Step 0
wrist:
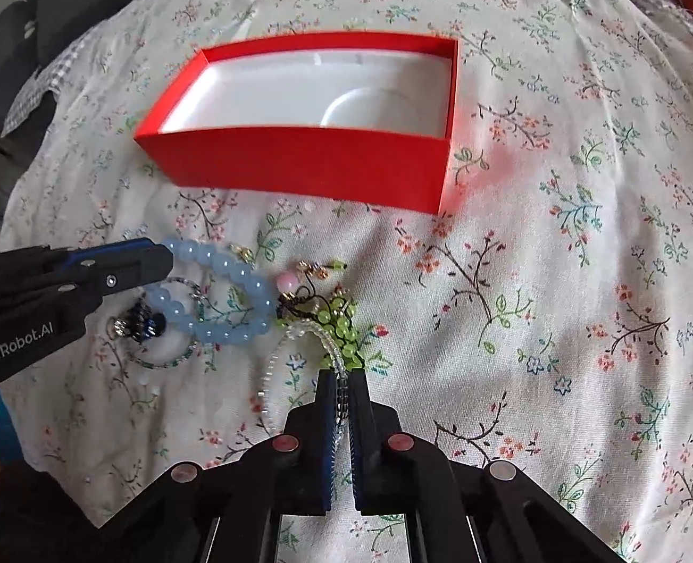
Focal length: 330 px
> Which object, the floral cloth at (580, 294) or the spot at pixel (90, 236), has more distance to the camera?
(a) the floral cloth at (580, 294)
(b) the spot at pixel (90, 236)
b
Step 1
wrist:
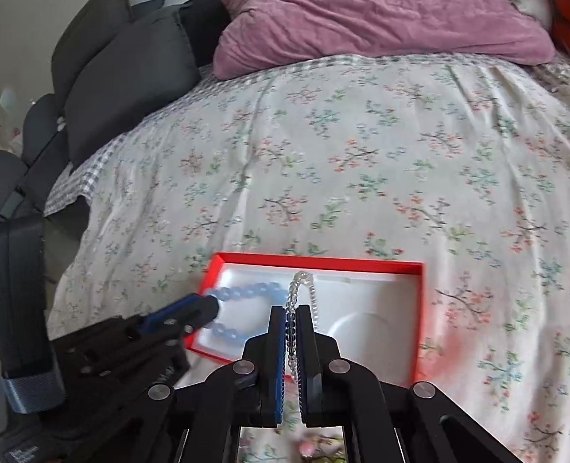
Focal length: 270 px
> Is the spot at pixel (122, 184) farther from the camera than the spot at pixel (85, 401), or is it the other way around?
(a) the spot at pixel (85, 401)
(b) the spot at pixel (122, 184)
b
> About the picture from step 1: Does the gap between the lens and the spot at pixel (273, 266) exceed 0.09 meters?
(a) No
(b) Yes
b
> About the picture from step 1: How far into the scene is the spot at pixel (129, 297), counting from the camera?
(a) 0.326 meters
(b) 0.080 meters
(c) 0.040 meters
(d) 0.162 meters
a
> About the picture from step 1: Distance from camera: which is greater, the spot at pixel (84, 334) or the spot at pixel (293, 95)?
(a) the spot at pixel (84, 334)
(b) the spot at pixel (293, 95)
b
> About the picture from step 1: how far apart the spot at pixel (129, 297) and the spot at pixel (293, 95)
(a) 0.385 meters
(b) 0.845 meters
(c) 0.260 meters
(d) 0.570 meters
a
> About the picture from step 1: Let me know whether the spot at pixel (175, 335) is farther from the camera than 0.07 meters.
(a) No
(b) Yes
b
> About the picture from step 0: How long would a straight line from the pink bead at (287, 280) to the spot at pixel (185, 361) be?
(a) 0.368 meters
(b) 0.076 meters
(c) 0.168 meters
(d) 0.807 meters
b
